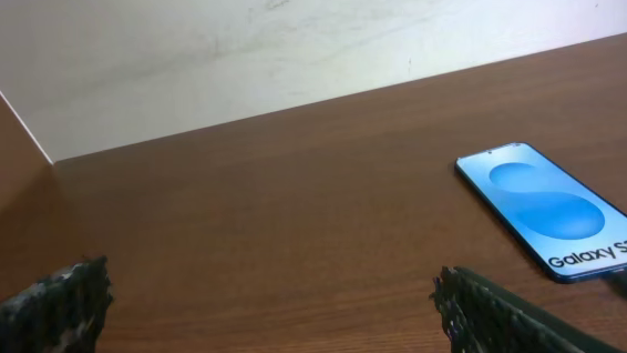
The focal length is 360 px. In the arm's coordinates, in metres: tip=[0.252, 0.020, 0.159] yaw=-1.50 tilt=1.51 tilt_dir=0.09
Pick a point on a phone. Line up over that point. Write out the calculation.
Phone: pixel (573, 231)
Where the gripper would land: below the image
Offset right in the image ≈ 0.184 m
Offset up in the image ≈ 0.141 m
Image right, in the arm's axes = (cos(yaw), sin(yaw)) = (cos(-1.50), sin(-1.50)) = (0.071, -0.997)
Image up, in the arm's axes = (-sin(yaw), cos(yaw)) = (0.997, 0.071)
Move = offset right × image right + offset up × image up = 0.184 × (0.071, -0.997) + 0.141 × (0.997, 0.071) = (0.154, -0.173) m
Goal = tip + move = (0.252, 0.020) + (0.154, -0.173) = (0.406, -0.153) m
Length of the move = √(0.154² + (-0.173)²) = 0.232 m
Already lined up (within 0.02 m)? 0.232 ≥ 0.02, so no
